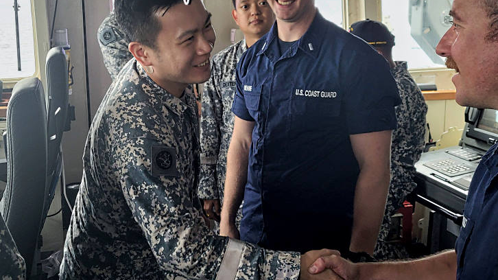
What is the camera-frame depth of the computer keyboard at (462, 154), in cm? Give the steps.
Edges: (449, 148), (480, 158)
Actual size across the view ~ 22.0 cm
Apparent size = sqrt((480 - 449)**2 + (158 - 148)**2) = 33 px
Focal length ~ 580 px
Distance = focal length * actual size / apparent size = 580 * 22.0 / 33 = 386.7 cm
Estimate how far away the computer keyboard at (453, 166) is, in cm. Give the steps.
Edges: (425, 163), (473, 171)
Actual size across the view ~ 30.0 cm
Apparent size = sqrt((473 - 425)**2 + (171 - 163)**2) = 49 px
Distance = focal length * actual size / apparent size = 580 * 30.0 / 49 = 355.1 cm
